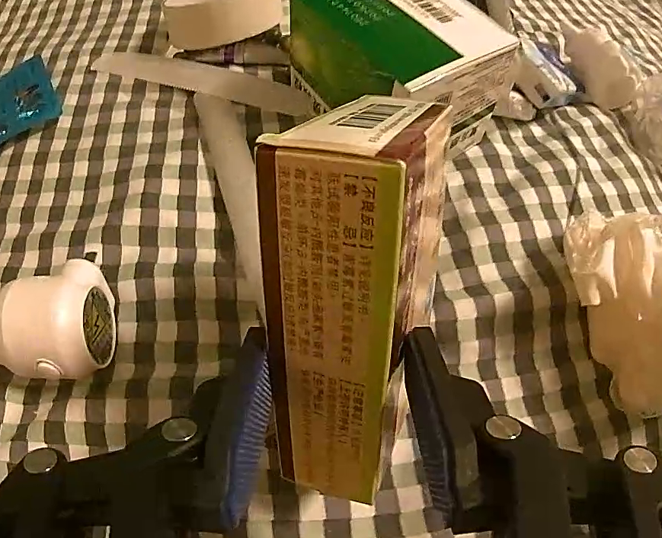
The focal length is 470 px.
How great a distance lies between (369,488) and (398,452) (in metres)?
0.06

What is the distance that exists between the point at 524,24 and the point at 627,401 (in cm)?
30.9

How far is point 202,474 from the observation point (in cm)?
7.1

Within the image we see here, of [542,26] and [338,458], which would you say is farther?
[542,26]

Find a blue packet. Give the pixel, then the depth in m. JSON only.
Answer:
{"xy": [10, 105], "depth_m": 0.242}

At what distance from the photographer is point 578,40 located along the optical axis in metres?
0.27

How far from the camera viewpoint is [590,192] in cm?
23.2

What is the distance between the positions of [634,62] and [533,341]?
8.43 inches

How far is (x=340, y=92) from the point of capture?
0.21m

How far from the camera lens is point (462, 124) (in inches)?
8.59

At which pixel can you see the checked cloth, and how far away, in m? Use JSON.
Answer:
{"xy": [113, 189], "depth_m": 0.223}

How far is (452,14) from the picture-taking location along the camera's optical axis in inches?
7.59

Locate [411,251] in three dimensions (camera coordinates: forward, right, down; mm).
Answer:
(98, 17, -4)

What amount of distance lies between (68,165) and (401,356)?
0.705 ft

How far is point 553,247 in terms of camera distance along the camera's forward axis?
216 millimetres

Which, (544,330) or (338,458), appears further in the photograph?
(544,330)

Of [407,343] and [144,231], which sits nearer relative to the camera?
[407,343]

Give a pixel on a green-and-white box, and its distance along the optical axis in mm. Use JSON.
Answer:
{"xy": [394, 36], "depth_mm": 183}

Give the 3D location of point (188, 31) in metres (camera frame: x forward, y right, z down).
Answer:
(0.255, -0.090, -0.146)

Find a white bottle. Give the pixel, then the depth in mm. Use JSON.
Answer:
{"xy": [21, 326], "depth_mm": 150}

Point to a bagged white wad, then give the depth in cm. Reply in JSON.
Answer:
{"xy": [638, 303], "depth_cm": 16.4}

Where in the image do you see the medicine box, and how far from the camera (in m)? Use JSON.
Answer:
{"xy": [349, 296], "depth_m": 0.094}

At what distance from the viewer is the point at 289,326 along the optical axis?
0.10m
